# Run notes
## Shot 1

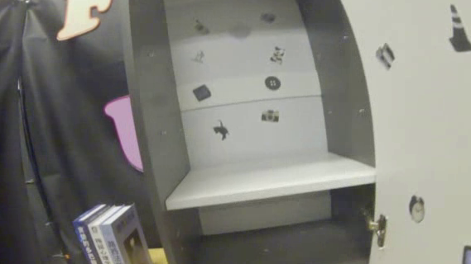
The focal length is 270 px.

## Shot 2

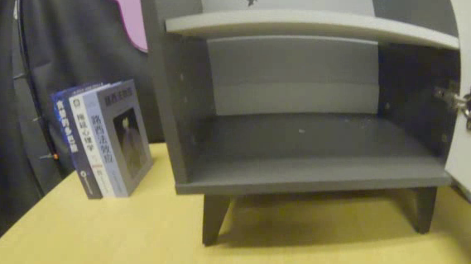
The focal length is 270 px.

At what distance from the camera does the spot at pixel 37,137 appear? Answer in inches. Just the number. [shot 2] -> 28.1
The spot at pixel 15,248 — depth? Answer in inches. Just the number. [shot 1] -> 24.2
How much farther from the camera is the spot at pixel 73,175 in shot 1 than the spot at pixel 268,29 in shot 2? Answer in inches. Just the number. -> 17.0
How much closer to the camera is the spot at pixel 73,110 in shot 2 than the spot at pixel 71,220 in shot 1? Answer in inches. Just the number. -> 12.7
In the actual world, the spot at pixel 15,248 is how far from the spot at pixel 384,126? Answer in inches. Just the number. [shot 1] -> 43.0
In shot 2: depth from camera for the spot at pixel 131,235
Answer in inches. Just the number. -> 15.5
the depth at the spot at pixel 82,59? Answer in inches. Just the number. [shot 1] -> 30.9
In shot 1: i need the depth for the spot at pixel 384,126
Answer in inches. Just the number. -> 14.4
